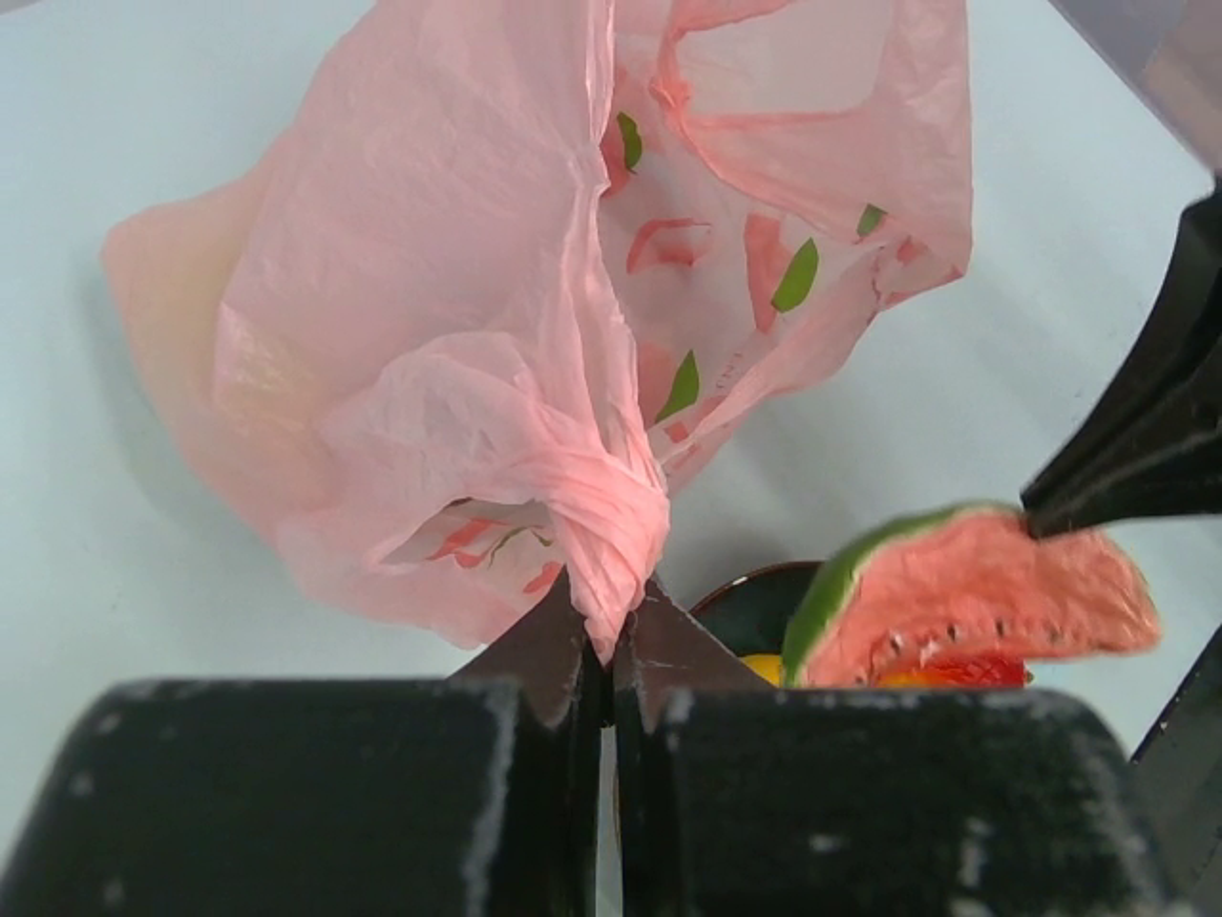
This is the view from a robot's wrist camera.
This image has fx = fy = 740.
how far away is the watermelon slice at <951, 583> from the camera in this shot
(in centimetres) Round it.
27 cm
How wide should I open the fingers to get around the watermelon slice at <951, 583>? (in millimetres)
57 mm
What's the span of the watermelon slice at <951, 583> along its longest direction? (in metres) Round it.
0.13 m
